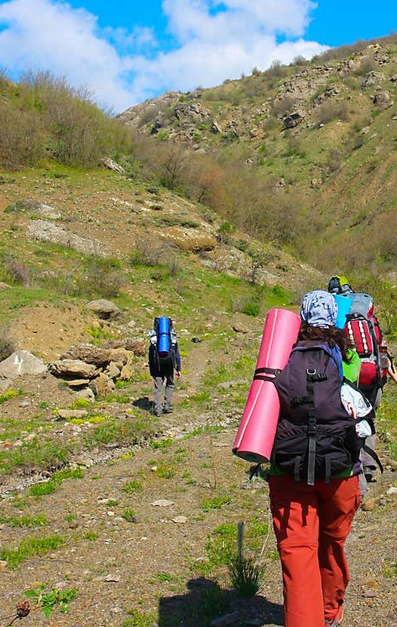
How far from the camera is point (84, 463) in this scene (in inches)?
328

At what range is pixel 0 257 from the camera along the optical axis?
1807 centimetres

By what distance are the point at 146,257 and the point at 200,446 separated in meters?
13.0

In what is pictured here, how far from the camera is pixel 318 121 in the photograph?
61721 mm

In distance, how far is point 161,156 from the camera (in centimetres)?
3083

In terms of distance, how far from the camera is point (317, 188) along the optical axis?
172ft

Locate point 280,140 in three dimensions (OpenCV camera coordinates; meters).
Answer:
(8.22, -17.40, 62.96)

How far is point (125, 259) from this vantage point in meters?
21.2

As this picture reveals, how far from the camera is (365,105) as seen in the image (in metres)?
61.2

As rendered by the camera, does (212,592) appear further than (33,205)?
No

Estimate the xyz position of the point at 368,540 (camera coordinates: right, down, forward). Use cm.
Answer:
(133, 175, 507)

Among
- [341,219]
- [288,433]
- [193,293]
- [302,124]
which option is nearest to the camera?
[288,433]

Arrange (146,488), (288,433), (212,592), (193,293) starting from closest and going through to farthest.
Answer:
(288,433)
(212,592)
(146,488)
(193,293)

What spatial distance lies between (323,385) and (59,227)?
1936cm

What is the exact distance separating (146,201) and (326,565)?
23869 mm

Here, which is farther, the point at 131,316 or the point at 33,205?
the point at 33,205

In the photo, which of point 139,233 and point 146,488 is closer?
point 146,488

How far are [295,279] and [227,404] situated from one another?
1498cm

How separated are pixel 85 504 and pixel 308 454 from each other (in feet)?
13.2

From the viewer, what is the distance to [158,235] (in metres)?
23.7

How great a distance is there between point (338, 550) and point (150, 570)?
1960mm

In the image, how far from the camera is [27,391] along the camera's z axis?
11163 millimetres

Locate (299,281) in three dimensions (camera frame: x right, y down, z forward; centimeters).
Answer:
(406, -131, 2563)
